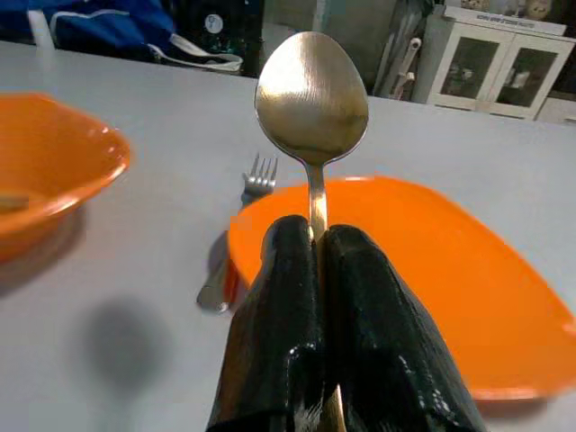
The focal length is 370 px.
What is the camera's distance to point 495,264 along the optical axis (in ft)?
0.877

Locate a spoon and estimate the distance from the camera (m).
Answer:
(312,100), 0.130 m

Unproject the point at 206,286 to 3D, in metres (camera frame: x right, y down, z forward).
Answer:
(-0.051, 0.045, 0.222)

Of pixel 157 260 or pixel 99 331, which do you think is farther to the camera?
pixel 157 260

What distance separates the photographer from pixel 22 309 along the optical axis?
18.9 cm

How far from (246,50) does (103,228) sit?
34.37 inches

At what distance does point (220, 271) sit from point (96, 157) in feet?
0.388

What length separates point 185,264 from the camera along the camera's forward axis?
23.6 cm

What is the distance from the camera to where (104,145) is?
0.253 metres

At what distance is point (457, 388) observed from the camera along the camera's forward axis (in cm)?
5.7

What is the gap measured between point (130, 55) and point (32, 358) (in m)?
0.728

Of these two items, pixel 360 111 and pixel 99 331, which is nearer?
pixel 360 111

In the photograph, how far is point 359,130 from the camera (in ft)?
0.434

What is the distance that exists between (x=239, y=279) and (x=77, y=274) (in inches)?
3.76

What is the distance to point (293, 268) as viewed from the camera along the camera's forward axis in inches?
2.76

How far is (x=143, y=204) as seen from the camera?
286 mm

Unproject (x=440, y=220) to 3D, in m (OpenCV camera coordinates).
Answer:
(0.128, 0.007, 0.310)

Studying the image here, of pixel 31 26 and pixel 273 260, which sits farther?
pixel 31 26
